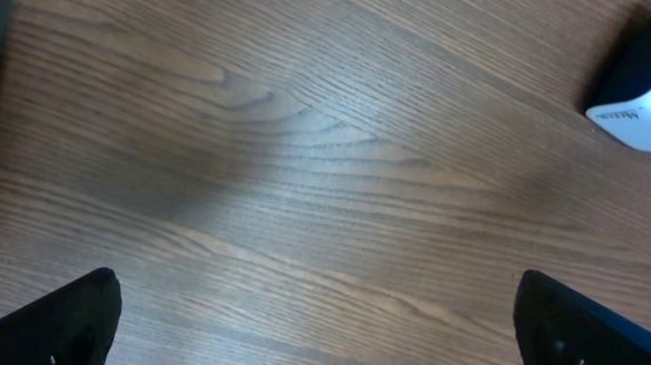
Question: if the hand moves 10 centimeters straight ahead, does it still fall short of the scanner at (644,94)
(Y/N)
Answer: Y

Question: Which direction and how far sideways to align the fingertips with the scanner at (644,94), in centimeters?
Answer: right: 26.6 centimeters

